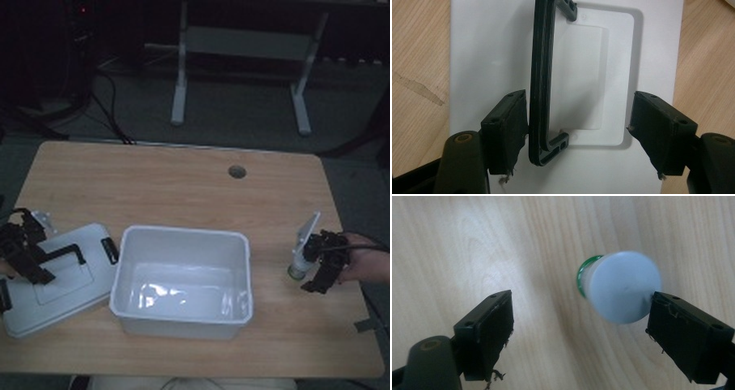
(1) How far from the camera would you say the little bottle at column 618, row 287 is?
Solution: 9.4 cm
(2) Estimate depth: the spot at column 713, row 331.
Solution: 6.0 cm
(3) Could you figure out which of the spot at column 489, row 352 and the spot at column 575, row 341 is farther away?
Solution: the spot at column 575, row 341
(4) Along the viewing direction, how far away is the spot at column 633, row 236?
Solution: 14.5 cm
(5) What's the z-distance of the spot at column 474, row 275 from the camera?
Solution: 14.2 cm
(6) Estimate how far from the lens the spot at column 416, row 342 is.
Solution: 14.7 cm
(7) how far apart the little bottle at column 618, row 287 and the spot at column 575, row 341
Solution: 8.0 cm
